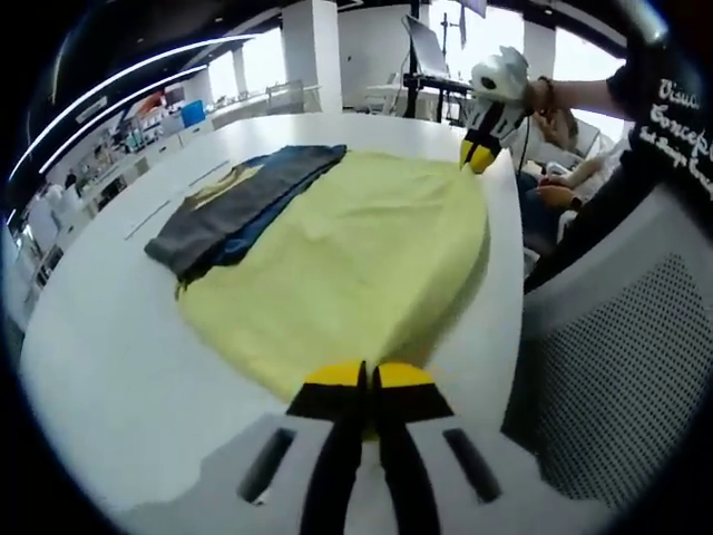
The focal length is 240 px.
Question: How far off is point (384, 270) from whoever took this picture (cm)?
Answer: 19.9

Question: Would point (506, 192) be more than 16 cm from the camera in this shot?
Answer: Yes

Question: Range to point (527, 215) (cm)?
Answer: 71.0

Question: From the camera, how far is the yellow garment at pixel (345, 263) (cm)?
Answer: 20.7

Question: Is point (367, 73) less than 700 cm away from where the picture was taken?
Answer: Yes

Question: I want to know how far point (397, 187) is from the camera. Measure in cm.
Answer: 29.5

